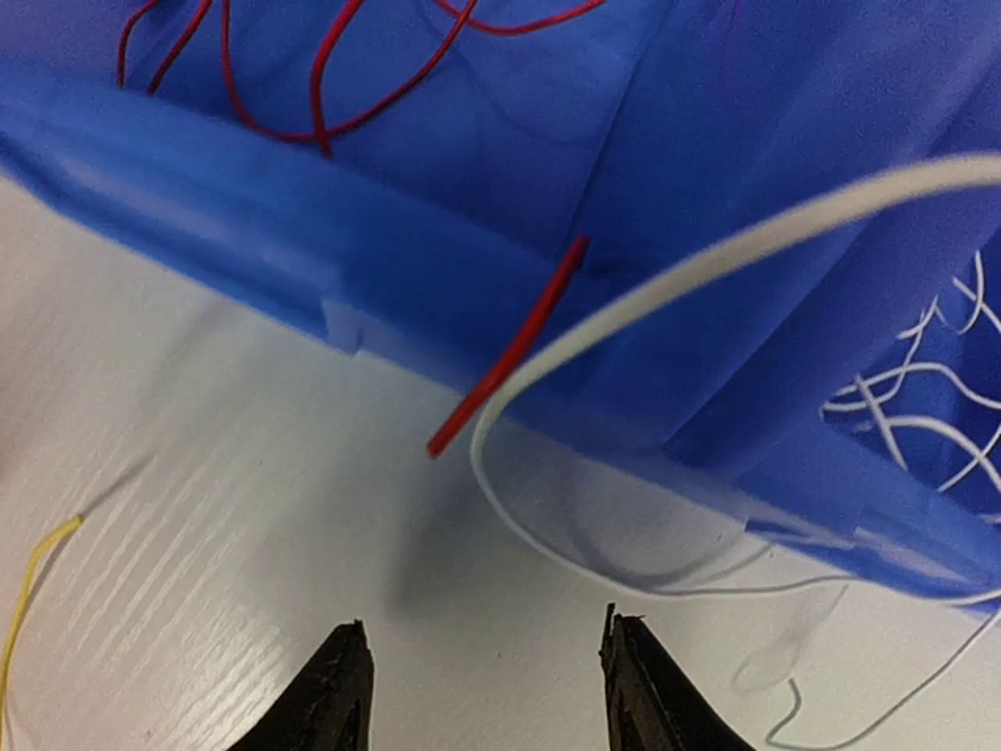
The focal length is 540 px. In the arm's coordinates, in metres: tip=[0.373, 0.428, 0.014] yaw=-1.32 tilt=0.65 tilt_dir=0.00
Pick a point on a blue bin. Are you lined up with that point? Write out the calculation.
Blue bin: at (391, 235)
Spot straight below the gripper: (474, 629)
Error right in the picture ~ -0.017 m
Error up in the picture ~ 0.061 m
Picture right, in the arm's axes = (cos(yaw), sin(yaw)) = (cos(-1.32), sin(-1.32)) = (0.248, -0.969)
Picture up, in the arm's axes = (-sin(yaw), cos(yaw)) = (0.969, 0.248)
Move = error right * picture right + error up * picture up = -0.017 * (0.248, -0.969) + 0.061 * (0.969, 0.248) = (0.055, 0.032) m
New position = tip + move = (0.373, 0.428) + (0.055, 0.032) = (0.428, 0.460) m
Length of the move = sqrt(0.055**2 + 0.032**2) = 0.064 m
Lined up (within 0.02 m)? 0.064 >= 0.02, so no
